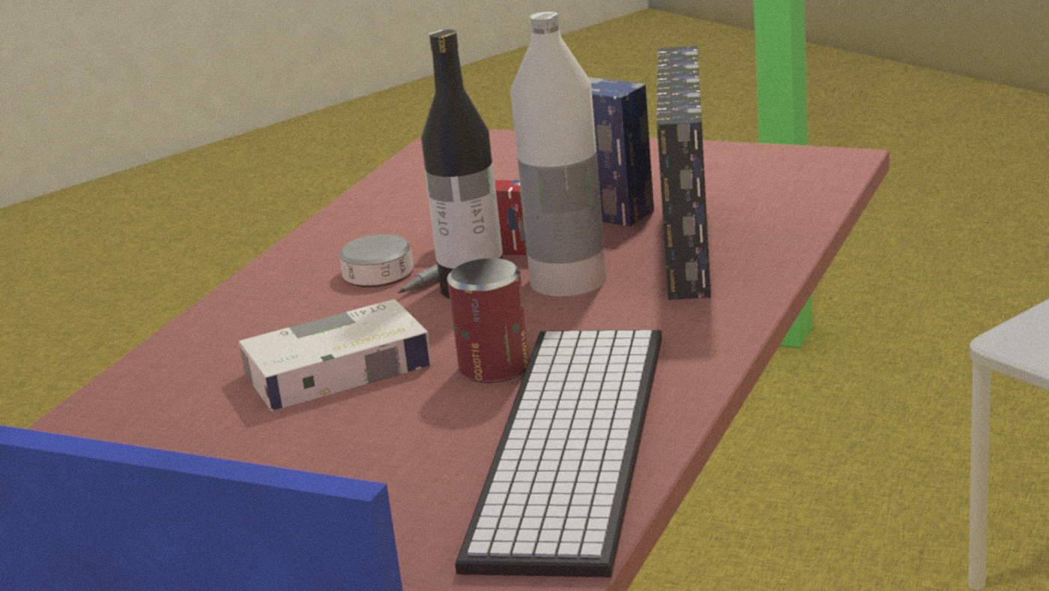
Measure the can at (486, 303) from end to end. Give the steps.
True size ≈ 12.6 cm
Opposite edges: (481, 258), (497, 382)
Apparent size = √((497 − 481)² + (382 − 258)²) = 125 px
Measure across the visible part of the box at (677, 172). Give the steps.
True size ≈ 4.6 cm
Opposite edges: (660, 174), (703, 171)
Apparent size = √((703 − 660)² + (174 − 171)²) = 43 px
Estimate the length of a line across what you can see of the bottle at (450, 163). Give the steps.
True size ≈ 7.4 cm
Opposite edges: (425, 166), (492, 158)
Apparent size = √((492 − 425)² + (166 − 158)²) = 67 px
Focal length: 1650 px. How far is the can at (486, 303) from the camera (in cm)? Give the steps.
Distance = focal length × true size ÷ apparent size = 1650 × 12.6 ÷ 125 = 166.3 cm
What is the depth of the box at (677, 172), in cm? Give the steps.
Distance = focal length × true size ÷ apparent size = 1650 × 4.6 ÷ 43 = 176.5 cm
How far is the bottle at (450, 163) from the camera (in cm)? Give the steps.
Distance = focal length × true size ÷ apparent size = 1650 × 7.4 ÷ 67 = 182.2 cm
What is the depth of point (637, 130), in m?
2.001
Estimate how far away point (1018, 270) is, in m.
3.960
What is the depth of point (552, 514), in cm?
141.3
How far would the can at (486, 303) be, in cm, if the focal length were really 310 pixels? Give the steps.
Distance = focal length × true size ÷ apparent size = 310 × 12.6 ÷ 125 = 31.2 cm
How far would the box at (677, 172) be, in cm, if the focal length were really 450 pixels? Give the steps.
Distance = focal length × true size ÷ apparent size = 450 × 4.6 ÷ 43 = 48.1 cm
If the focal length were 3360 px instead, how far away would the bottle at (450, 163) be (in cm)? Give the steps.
Distance = focal length × true size ÷ apparent size = 3360 × 7.4 ÷ 67 = 371.1 cm
